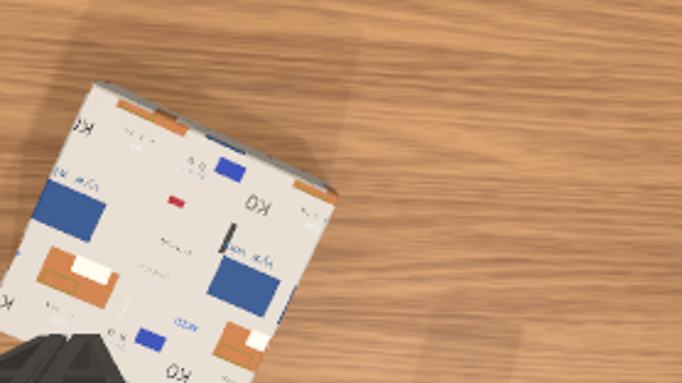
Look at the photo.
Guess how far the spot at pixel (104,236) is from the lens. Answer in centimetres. 21 centimeters
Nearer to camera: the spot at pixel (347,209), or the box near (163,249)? The box near (163,249)
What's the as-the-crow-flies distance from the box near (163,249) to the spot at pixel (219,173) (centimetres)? 3 centimeters
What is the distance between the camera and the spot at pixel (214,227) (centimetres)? 21 centimeters
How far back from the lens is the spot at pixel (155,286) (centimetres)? 21 centimeters
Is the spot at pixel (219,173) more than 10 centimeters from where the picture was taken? Yes
